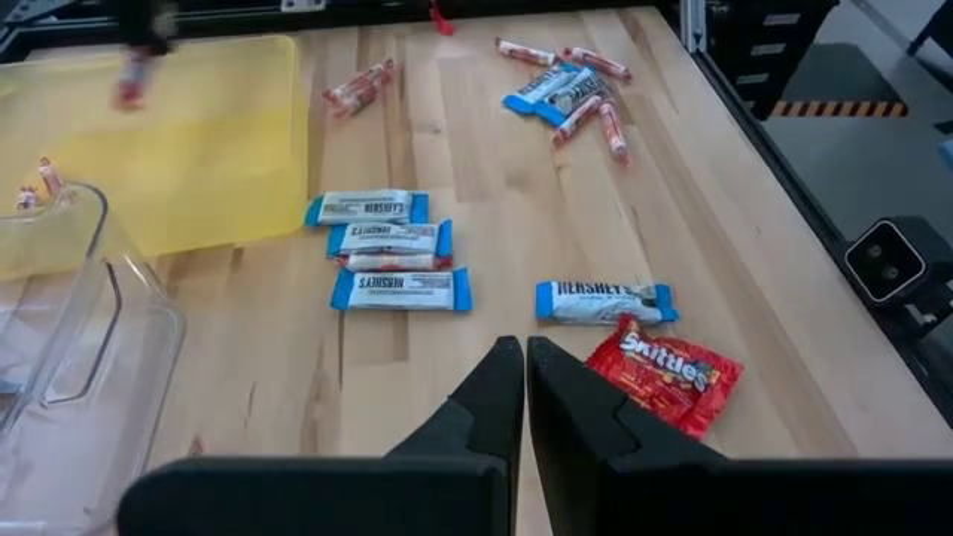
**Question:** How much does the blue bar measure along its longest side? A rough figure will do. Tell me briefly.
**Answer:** End to end, the blue bar spans about 9 cm.

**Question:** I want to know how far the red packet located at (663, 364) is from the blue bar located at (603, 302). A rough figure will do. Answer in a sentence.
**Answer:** The real-world distance between the red packet and the blue bar is approximately 5 cm.

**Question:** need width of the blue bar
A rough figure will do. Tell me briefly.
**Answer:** The breadth of the blue bar is about 3 cm.

